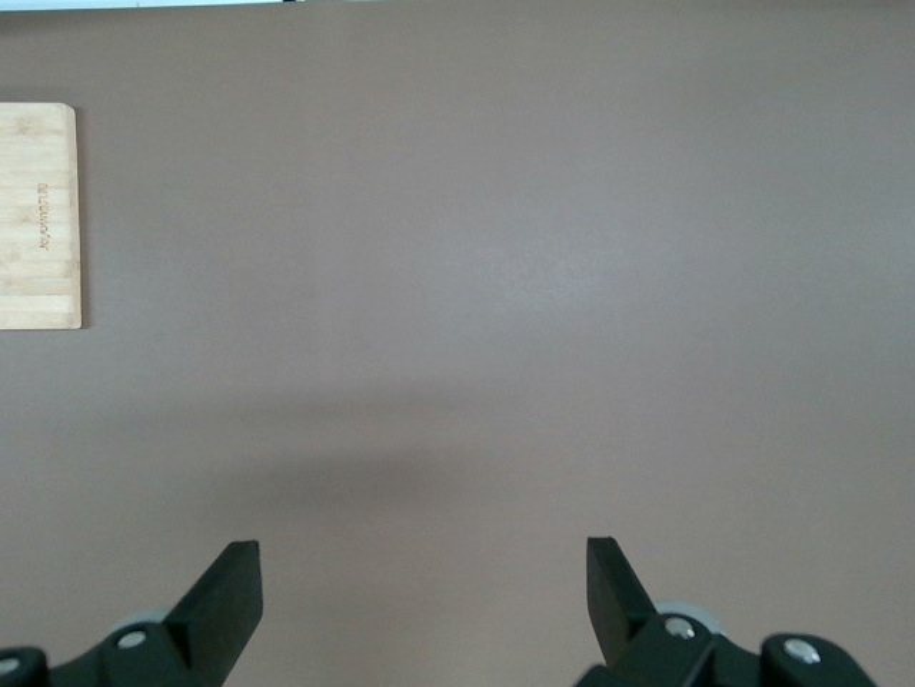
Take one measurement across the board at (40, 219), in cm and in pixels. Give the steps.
True span ≈ 23.7 cm
Edge pixels: (40, 103), (40, 328)
Apparent span = 328 − 103 = 225 px
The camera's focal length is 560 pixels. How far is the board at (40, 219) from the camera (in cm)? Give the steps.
Distance from the camera = focal length × true span ÷ apparent span = 560 × 23.7 ÷ 225 = 59.0 cm
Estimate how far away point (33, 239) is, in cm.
58.4
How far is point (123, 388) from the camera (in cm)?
60.9
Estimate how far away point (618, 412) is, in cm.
61.0
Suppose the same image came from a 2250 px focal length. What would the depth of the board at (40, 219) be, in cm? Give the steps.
Distance from the camera = focal length × true span ÷ apparent span = 2250 × 23.7 ÷ 225 = 237.0 cm
